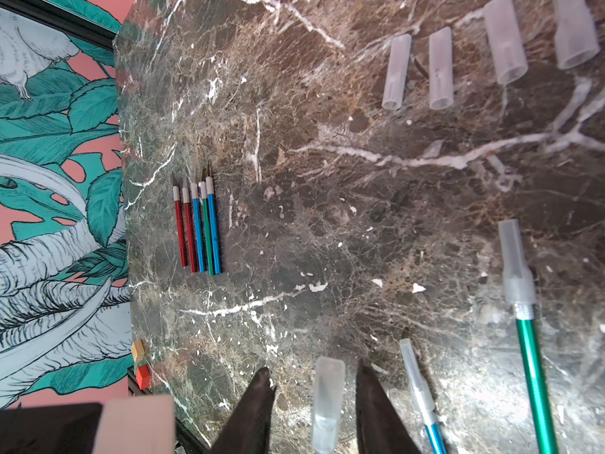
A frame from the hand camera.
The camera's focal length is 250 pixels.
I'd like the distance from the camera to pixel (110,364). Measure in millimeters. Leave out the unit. 602
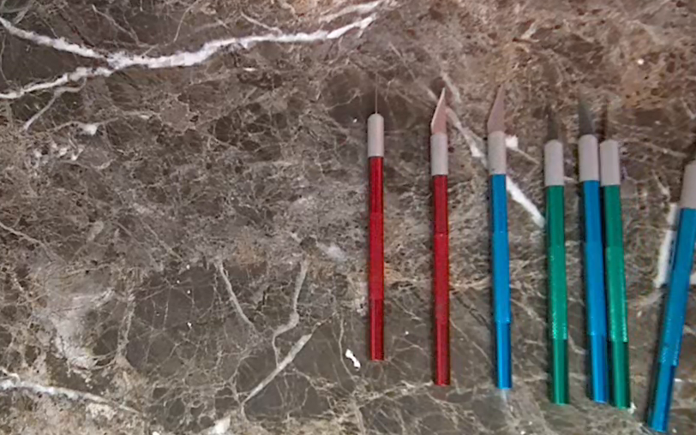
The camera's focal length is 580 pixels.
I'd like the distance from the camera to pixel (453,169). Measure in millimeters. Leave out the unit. 300
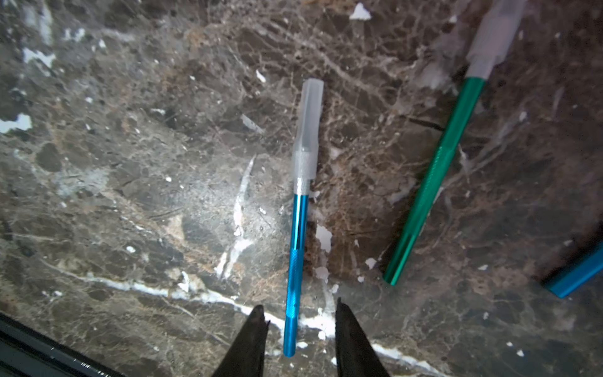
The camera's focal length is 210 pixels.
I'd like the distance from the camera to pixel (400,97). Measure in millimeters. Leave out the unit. 98
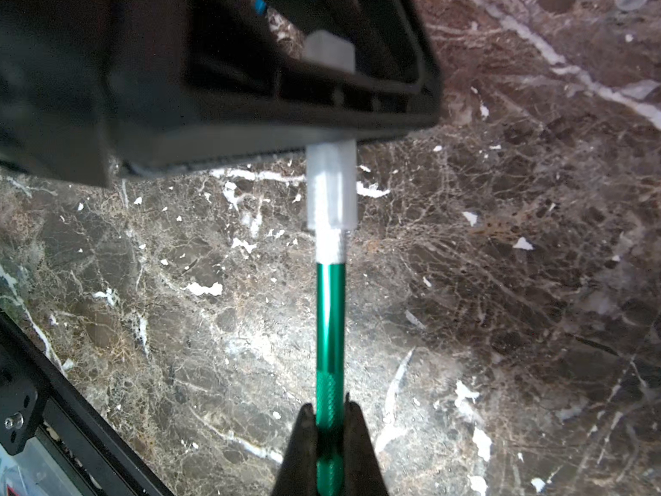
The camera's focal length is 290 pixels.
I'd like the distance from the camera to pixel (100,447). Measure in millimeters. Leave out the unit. 233
